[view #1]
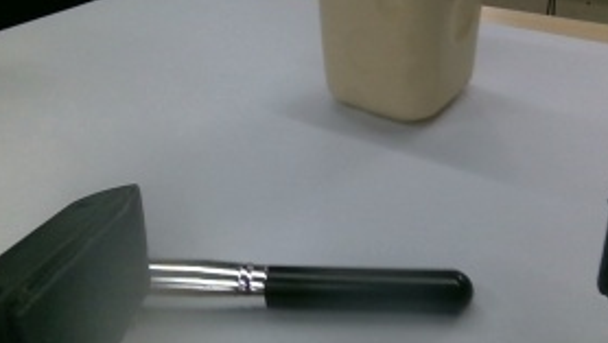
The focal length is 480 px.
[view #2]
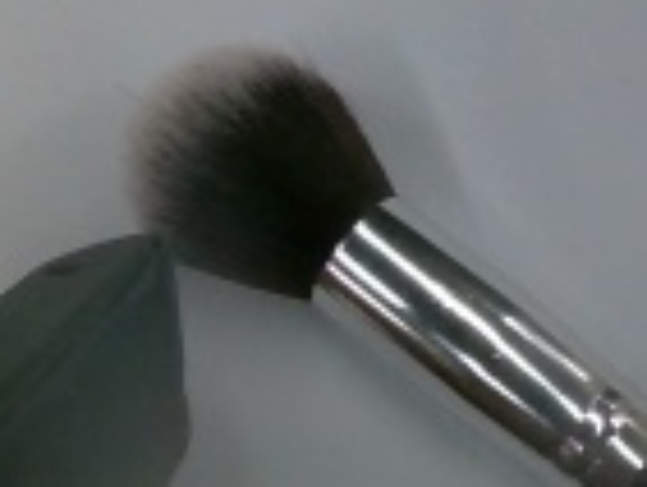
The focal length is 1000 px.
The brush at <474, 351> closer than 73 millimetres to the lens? No
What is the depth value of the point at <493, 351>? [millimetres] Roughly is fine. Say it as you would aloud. One hundred thirty-four millimetres
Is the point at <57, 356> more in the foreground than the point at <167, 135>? Yes
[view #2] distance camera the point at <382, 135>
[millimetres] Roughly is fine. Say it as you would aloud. One hundred sixty-two millimetres
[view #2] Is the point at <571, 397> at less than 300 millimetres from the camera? Yes
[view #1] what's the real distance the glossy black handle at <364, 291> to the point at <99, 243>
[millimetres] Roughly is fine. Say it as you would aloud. One hundred twenty-four millimetres
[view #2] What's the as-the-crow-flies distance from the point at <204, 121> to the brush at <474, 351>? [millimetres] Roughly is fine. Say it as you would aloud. Forty-nine millimetres
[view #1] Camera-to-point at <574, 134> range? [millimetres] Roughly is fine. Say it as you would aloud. Two hundred sixty-seven millimetres
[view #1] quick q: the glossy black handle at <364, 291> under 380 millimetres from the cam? Yes
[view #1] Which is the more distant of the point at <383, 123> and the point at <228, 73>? The point at <228, 73>
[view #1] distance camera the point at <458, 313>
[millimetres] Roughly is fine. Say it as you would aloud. One hundred eighty-two millimetres
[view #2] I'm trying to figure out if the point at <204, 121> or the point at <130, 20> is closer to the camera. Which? The point at <204, 121>
